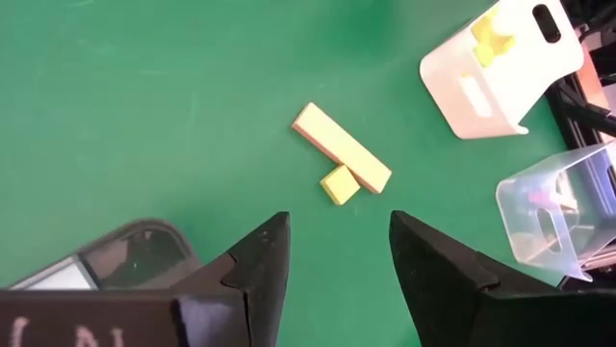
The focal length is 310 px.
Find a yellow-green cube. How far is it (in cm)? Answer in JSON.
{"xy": [339, 183], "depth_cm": 32.3}
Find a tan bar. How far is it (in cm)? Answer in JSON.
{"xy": [342, 146], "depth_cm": 32.6}
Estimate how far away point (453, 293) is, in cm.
6.6
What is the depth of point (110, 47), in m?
0.259
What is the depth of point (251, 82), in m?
0.308
